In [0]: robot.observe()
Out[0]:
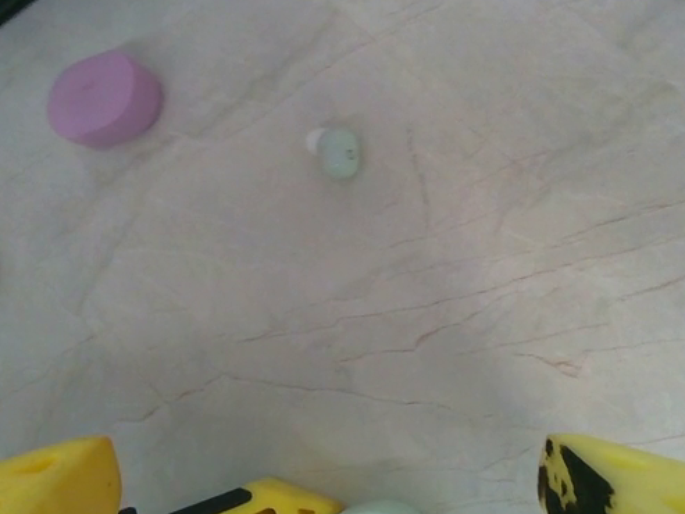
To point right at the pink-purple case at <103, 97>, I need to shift 10.7 centimeters to the left and 2.6 centimeters up.
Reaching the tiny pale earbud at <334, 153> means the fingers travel 0.4 centimeters to the right, 1.1 centimeters up and 15.7 centimeters forward.
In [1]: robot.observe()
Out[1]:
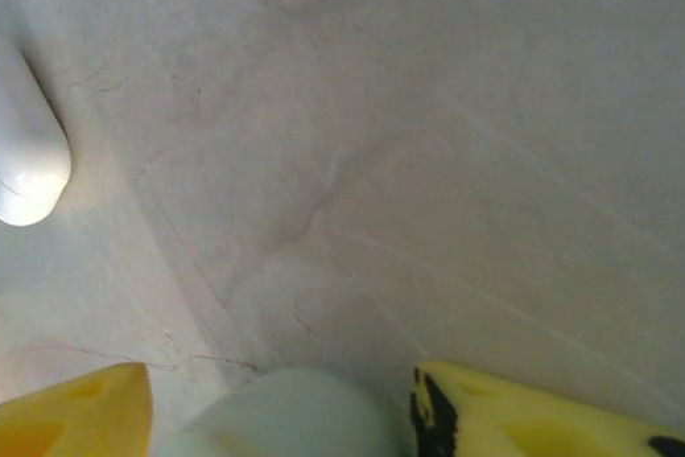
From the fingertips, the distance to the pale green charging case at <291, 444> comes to 0.9 centimeters.
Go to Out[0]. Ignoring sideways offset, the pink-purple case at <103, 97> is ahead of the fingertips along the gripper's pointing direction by 20.3 centimeters.
